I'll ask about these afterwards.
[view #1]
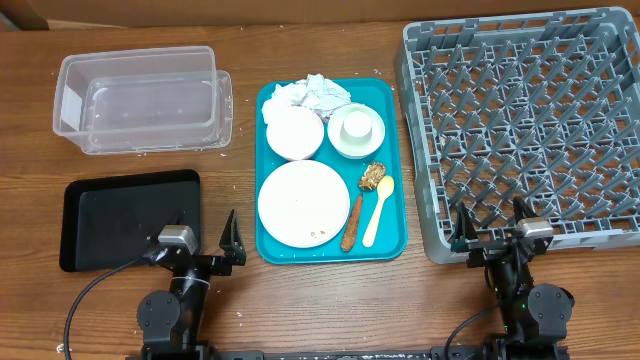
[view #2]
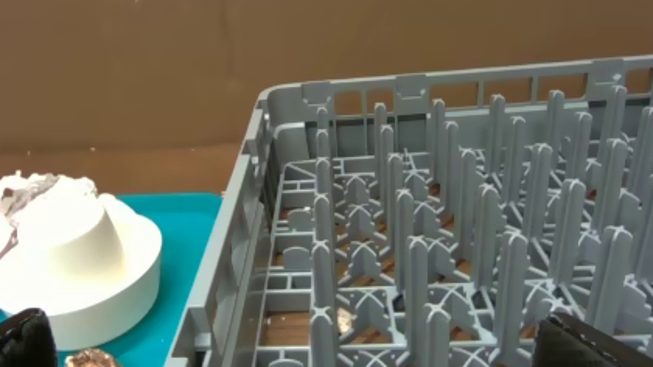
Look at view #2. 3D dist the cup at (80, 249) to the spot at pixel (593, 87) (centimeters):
43.3
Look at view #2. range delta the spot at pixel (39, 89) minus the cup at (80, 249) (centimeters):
30.2
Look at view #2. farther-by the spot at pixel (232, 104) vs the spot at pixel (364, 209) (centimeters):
20.2
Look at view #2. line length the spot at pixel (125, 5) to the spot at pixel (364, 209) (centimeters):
37.8
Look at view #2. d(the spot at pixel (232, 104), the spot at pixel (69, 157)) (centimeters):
23.9
